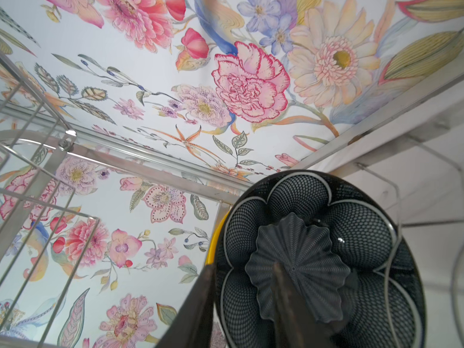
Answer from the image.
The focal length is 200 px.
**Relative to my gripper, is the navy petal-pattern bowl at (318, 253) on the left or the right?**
right

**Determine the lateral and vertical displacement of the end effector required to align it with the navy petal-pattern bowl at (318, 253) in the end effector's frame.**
Right by 6.2 cm / down by 4.3 cm

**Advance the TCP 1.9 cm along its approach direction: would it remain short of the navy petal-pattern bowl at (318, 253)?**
Yes

